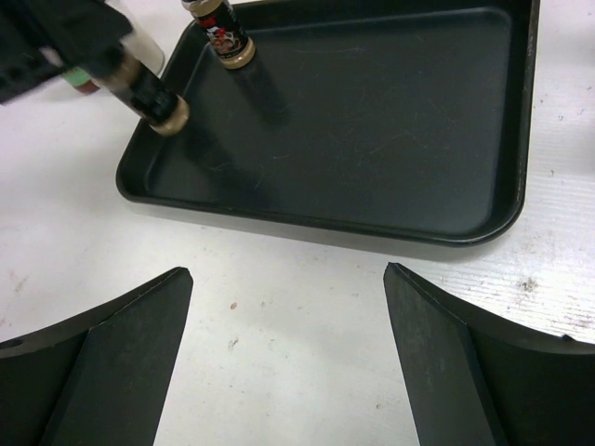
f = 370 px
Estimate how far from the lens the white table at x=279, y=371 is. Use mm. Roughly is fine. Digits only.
249
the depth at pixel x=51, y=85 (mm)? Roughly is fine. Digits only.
508
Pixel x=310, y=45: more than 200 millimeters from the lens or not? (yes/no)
Yes.
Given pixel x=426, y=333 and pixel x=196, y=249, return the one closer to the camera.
pixel x=426, y=333
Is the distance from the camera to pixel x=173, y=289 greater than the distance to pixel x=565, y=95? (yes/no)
No.
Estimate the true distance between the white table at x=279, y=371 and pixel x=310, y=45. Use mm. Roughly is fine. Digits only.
301
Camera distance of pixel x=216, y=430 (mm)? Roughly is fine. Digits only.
248
